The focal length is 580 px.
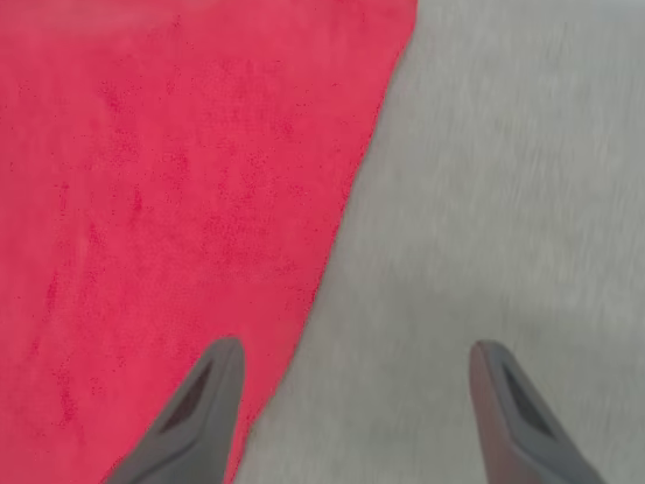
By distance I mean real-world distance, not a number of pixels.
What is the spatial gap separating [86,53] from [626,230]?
0.271 metres

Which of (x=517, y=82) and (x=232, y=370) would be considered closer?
(x=232, y=370)

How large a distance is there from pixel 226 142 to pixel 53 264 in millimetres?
94

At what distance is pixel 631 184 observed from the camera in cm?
25.1

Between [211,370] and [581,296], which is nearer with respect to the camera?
[211,370]

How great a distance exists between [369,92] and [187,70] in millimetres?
90

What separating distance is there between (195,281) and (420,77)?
0.473 feet

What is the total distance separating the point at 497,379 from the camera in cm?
9.5

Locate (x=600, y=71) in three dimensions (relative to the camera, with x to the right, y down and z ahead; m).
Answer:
(0.134, -0.082, 0.279)

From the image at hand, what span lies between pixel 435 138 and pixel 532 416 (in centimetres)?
19.6

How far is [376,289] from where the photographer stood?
24.0 cm

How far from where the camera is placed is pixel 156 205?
0.264 meters

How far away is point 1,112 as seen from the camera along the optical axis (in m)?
0.295

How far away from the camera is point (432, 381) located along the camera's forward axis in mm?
223

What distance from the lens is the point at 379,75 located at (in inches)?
11.20

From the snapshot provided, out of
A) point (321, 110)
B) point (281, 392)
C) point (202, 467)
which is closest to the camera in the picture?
point (202, 467)

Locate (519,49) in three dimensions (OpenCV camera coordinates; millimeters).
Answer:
(97, -95, 288)

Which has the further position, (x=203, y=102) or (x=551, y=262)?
(x=203, y=102)

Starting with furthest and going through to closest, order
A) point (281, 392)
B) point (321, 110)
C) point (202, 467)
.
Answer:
point (321, 110) > point (281, 392) > point (202, 467)

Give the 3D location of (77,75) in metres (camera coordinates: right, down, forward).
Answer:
(-0.121, -0.082, 0.298)

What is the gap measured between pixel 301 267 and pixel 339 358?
4.2cm

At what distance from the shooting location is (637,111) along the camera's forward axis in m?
0.268

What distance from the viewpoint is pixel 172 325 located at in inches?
9.48
